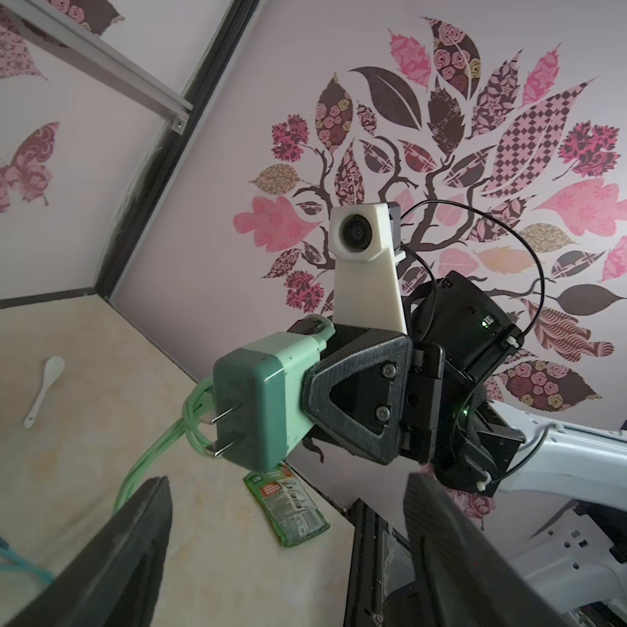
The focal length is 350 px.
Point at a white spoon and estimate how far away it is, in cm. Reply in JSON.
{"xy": [56, 366], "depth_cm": 55.2}
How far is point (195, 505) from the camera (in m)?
0.511
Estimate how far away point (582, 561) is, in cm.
35.1
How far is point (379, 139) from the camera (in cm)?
66.3
